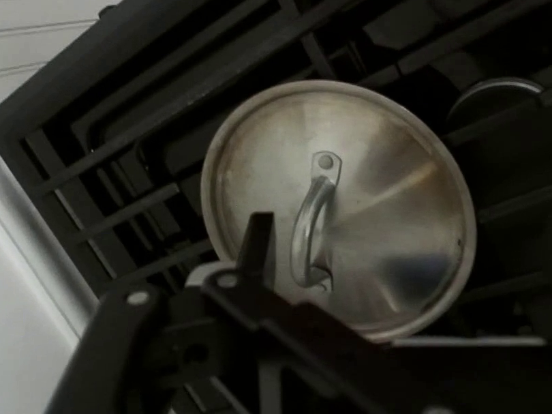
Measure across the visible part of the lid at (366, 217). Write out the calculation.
Physical size: about 17.8 cm
Endpoints: (222, 126), (466, 280)
Size in the image = sqrt((466 - 222)^2 + (280 - 126)^2) = 289 px
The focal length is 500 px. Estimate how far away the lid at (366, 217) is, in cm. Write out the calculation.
Depth = focal length * physical size / size in the image = 500 * 17.8 / 289 = 30.8 cm
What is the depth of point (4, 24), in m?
0.572
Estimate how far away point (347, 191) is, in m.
0.313
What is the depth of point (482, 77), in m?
0.298
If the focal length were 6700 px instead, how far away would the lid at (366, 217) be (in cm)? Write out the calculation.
Depth = focal length * physical size / size in the image = 6700 * 17.8 / 289 = 412.7 cm
